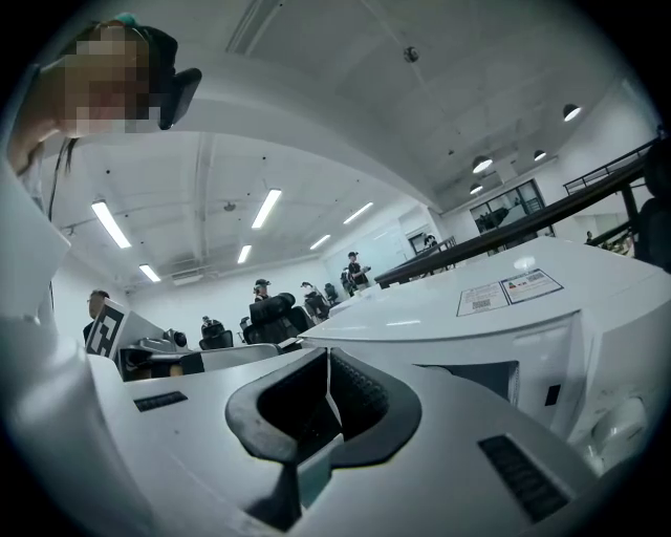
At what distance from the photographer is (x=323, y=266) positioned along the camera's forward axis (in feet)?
18.903

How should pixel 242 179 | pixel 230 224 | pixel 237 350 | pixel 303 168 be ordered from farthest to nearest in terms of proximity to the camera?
pixel 230 224
pixel 303 168
pixel 242 179
pixel 237 350

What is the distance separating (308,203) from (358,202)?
1685 mm

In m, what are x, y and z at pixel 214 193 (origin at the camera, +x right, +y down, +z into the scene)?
(-2.344, -1.486, 2.454)

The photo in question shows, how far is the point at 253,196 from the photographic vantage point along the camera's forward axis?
10.143ft

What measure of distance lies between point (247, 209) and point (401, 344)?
162.96 inches

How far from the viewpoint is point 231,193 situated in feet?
8.829

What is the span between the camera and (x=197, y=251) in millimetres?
3420

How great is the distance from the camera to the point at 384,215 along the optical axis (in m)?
4.859

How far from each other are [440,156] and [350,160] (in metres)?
3.328

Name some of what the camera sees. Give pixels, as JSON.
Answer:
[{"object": "round knob", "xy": [619, 421]}]

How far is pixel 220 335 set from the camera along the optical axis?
6.326ft

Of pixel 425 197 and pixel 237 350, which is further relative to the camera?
pixel 425 197

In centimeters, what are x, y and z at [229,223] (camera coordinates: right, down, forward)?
(-270.2, -117.4, 350.9)

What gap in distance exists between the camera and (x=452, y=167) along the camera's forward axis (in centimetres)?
327.2

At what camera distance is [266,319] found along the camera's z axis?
3.651 feet

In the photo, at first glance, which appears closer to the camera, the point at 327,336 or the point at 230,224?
the point at 327,336

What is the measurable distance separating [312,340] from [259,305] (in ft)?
3.373
